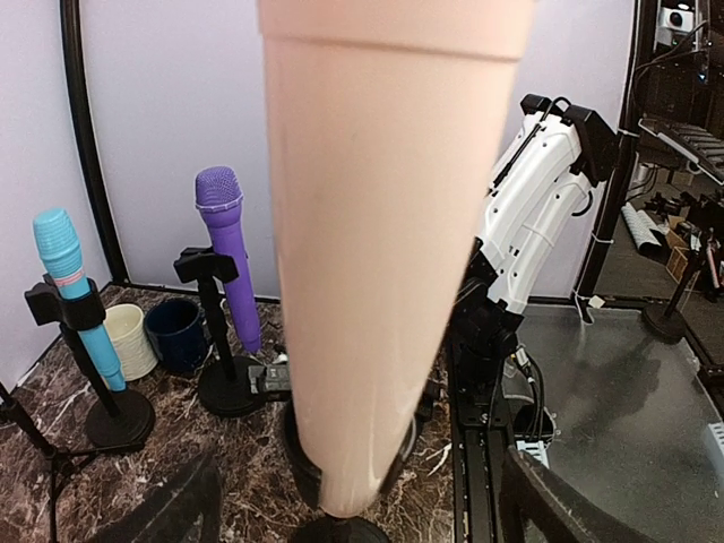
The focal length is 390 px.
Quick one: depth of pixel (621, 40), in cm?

44.5

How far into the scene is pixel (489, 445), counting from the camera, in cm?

45.0

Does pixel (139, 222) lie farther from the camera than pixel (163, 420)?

Yes

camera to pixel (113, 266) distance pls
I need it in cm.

78.8

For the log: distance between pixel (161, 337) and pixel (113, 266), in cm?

41.5

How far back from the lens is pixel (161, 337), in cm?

50.4

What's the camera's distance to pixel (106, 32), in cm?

53.5

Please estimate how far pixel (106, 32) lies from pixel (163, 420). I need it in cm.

69.6

